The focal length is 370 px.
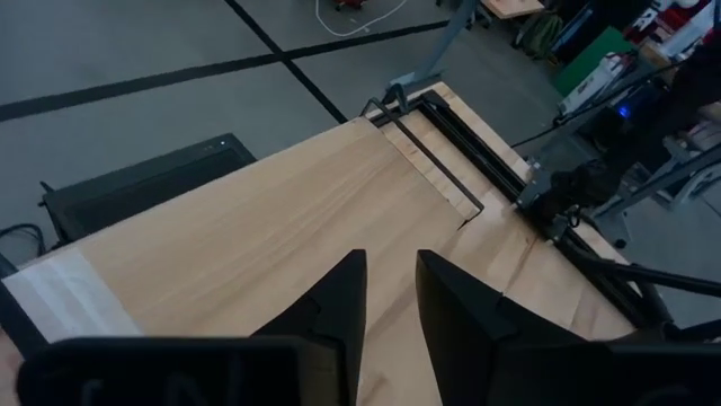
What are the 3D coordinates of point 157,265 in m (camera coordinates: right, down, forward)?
(-0.161, 0.046, 0.284)

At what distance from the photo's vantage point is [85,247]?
0.878ft

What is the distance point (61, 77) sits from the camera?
4.937 ft

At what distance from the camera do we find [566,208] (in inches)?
30.42

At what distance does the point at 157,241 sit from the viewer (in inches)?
11.53

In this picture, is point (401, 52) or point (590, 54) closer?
point (401, 52)

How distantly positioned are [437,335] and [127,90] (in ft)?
6.36

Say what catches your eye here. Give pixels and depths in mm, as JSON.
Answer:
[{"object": "board", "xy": [282, 226], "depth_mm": 354}]

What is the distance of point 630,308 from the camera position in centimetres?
76.7

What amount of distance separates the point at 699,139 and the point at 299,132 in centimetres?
224.2

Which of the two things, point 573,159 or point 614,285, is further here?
point 573,159

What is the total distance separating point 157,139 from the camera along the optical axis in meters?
1.54

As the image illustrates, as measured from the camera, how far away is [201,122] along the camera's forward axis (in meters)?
1.69

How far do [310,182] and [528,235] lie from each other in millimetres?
568

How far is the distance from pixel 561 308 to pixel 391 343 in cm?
39.4

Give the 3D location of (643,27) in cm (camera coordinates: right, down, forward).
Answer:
(165.5, -105.5, 212.5)

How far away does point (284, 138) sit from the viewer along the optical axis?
1.86 meters
